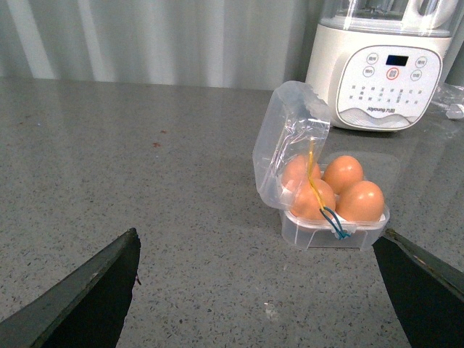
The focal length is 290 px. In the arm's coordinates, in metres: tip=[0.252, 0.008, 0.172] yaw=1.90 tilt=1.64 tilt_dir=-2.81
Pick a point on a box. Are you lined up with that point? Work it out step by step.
Box: at (366, 233)
Spot straight below the gripper: below the picture
Error right in the picture ≈ 0.113 m
Error up in the picture ≈ 0.126 m
Picture right, in the arm's axes = (cos(yaw), sin(yaw)) = (cos(1.90), sin(1.90)) = (-0.323, 0.946)
Picture up, in the arm's axes = (-sin(yaw), cos(yaw)) = (-0.946, -0.323)
Move = error right · picture right + error up · picture up = 0.113 · (-0.323, 0.946) + 0.126 · (-0.946, -0.323) = (-0.156, 0.066) m
Target = tip + move = (0.252, 0.008) + (-0.156, 0.066) = (0.096, 0.074) m
Length of the move = √((-0.156)² + 0.066²) = 0.169 m
Lined up (within 0.02 m)? 0.169 ≥ 0.02, so no
